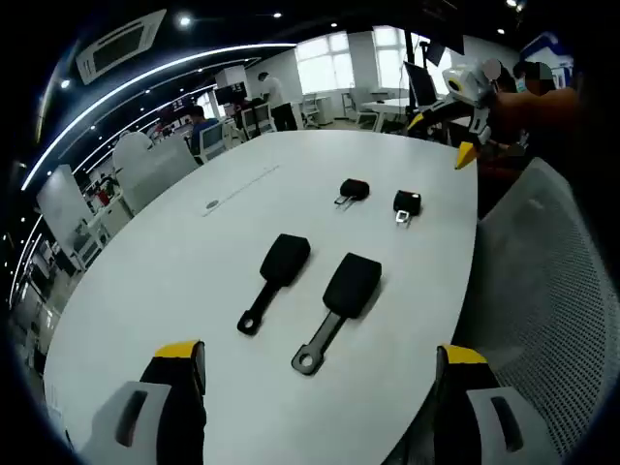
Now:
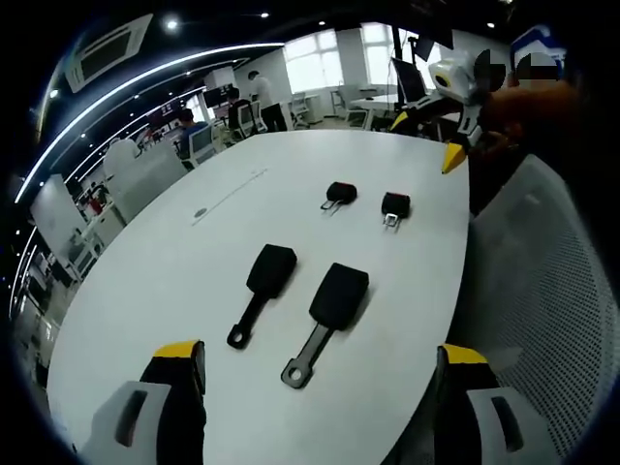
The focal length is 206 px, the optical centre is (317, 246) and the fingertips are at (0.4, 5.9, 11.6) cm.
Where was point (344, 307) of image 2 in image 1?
[357, 296]
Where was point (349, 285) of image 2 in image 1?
[362, 274]
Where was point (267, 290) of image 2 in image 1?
[279, 279]
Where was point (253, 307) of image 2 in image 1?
[265, 294]
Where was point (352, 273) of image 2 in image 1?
[365, 263]
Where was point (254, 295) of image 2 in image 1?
[266, 283]
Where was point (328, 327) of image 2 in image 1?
[341, 315]
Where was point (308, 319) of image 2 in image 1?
[321, 306]
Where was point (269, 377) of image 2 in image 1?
[279, 363]
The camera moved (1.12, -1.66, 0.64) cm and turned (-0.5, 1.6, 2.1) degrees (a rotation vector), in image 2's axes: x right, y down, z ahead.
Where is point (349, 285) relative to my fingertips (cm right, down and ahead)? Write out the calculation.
Match in image 1: (362, 274)
Lens distortion: small
Corrected for the turn = (362, 274) rotated by (0.5, -1.6, -2.1) degrees = (357, 270)
Shift in y = 270 − 285 = -15 px
Pixels from centre = 270 − 246 = 24 px
Depth = (focal length × move down − pixels from centre × move ahead) ÷ shift = (206 × (-1.66) − 24 × 0.64) ÷ (-15) = (-341.96 − 15.36) ÷ (-15) = -357.32 ÷ (-15) = 23.8 cm
Right of the camera = (x − centre x) × depth ÷ focal length = (349 − 317) × 23.8 ÷ 206 = 3.7 cm
Down from the camera = (y − centre y) × depth ÷ focal length = (285 − 246) × 23.8 ÷ 206 = 4.5 cm
Offset = (right, down, depth) − fingertips = (3.7, 4.5, 23.8) − (0.4, 5.9, 11.6) = (3.3, -1.4, 12.2) cm
Between the fingers? no
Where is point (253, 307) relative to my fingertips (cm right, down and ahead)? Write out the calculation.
Match in image 1: (265, 294)
Lens distortion: too large to triangulate
Depth ≈ 25.8 cm
Right of the camera ≈ -8.6 cm
Down from the camera ≈ 8.2 cm
Offset = (right, down, depth) − fingertips = (-8.6, 8.2, 25.8) − (0.4, 5.9, 11.6) = (-9.0, 2.3, 14.2) cm
Between the fingers? no
